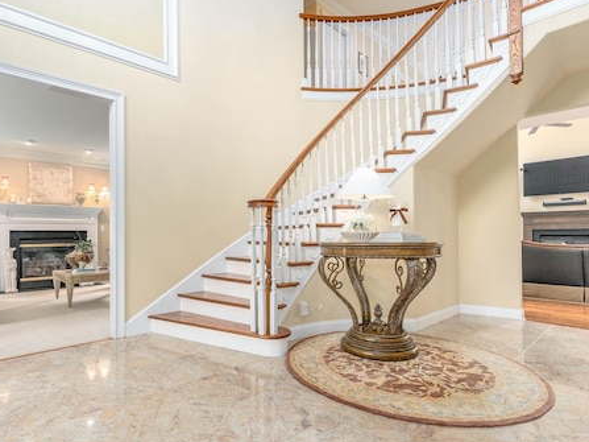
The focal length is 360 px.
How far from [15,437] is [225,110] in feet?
11.3

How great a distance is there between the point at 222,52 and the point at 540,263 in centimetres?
509

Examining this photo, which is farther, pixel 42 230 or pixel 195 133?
pixel 42 230

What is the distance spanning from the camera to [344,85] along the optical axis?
5002 mm

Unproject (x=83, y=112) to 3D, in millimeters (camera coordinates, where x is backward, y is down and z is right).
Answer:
(-4608, -1483, -2907)

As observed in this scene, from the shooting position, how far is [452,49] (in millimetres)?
4393

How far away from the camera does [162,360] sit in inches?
97.1

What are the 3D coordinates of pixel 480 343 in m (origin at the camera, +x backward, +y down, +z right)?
(-3.18, 1.04, 1.54)

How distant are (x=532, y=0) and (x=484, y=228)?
2.24 m

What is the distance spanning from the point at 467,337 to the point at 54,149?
7323 mm

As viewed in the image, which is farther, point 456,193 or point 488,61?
point 456,193

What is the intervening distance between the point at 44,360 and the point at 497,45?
14.9 ft

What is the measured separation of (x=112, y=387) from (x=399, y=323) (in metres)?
2.05

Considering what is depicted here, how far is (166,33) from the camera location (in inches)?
137

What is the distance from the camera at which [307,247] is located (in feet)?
10.7

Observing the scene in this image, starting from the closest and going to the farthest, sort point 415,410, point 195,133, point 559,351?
1. point 415,410
2. point 559,351
3. point 195,133

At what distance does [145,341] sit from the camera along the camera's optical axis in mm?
2909

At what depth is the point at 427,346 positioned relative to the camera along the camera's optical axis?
3015 mm

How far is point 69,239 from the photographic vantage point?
660cm

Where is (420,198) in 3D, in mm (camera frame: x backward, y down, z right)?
(-3636, -211, 1199)

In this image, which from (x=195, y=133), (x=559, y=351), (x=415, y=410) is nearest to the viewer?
(x=415, y=410)

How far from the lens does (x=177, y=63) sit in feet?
11.7

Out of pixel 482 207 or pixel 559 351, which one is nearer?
pixel 559 351
